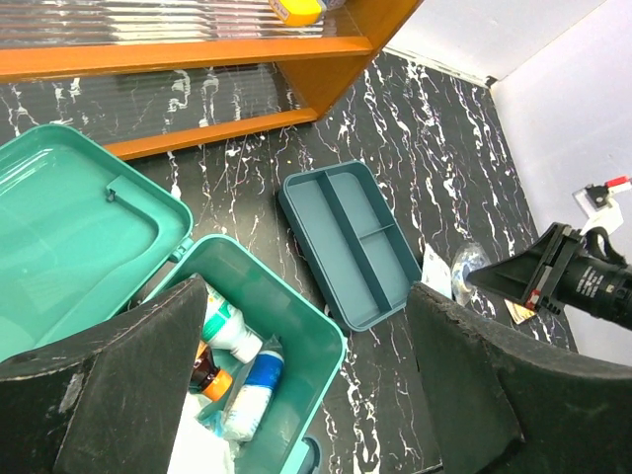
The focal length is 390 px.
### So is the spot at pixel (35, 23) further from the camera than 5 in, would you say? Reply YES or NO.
YES

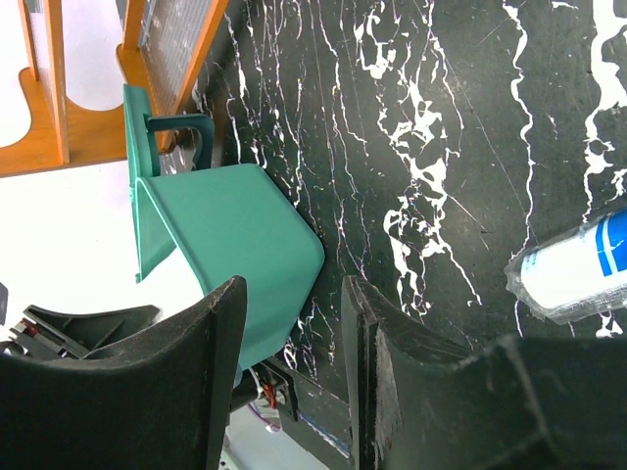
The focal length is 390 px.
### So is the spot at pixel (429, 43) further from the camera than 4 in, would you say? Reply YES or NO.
YES

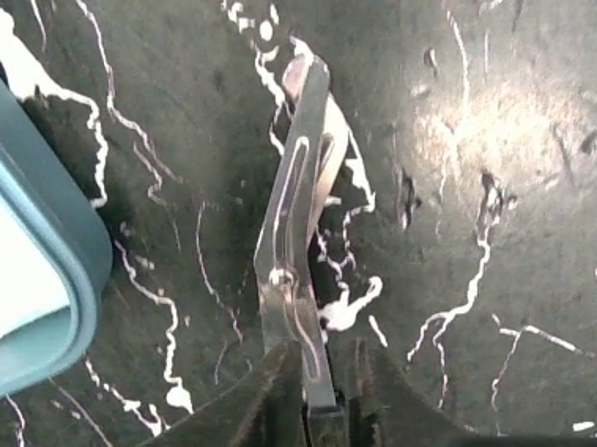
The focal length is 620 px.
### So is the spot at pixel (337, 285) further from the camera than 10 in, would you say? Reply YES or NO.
NO

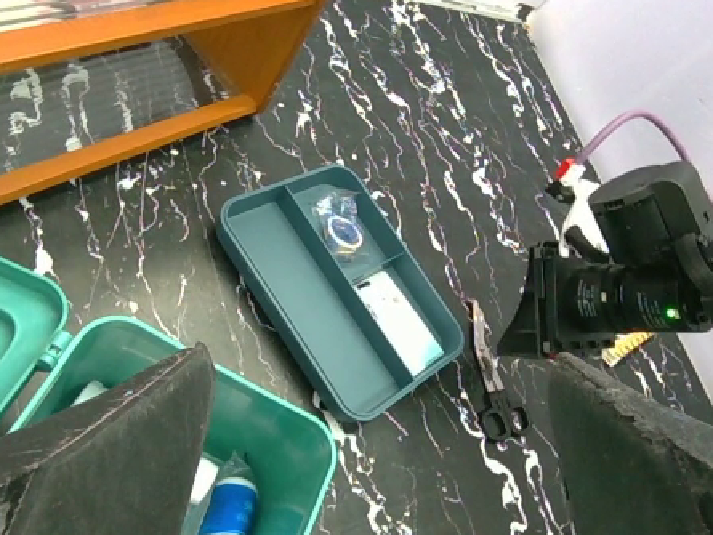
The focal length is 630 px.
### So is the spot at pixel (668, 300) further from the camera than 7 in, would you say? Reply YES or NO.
YES

